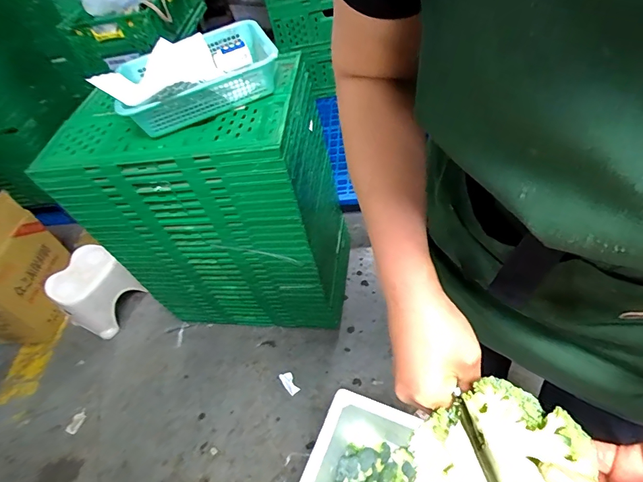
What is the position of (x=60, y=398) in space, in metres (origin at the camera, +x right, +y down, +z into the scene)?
(-0.818, 0.494, 1.242)

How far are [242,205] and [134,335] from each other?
2.561 feet

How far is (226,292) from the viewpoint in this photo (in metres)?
1.207

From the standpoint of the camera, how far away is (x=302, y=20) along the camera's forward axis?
171.5 centimetres

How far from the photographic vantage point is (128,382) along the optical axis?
1264 millimetres

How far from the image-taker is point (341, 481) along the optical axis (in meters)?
0.975

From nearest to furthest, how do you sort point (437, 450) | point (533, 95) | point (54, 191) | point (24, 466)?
point (533, 95) < point (437, 450) < point (54, 191) < point (24, 466)

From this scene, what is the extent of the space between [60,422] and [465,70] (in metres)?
1.462

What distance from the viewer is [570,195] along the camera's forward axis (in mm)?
214

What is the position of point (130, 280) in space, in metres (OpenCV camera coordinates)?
(-0.682, 0.140, 1.419)

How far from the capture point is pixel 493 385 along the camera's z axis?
0.913 feet

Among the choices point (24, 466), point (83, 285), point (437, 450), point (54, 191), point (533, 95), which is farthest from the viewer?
point (83, 285)

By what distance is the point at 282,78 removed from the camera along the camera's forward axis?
3.201 feet

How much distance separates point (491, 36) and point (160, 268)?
109.8cm

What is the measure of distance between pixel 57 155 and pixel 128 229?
0.219m

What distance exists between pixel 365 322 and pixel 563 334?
0.868 meters

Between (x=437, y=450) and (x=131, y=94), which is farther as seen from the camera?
(x=131, y=94)

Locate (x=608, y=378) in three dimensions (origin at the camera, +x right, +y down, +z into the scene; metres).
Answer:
(0.341, 0.163, 0.472)

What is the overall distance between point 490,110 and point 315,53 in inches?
72.18

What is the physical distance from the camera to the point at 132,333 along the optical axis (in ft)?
4.539

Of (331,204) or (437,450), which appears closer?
(437,450)

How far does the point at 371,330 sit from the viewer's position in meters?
1.293

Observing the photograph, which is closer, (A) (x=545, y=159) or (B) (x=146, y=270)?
(A) (x=545, y=159)
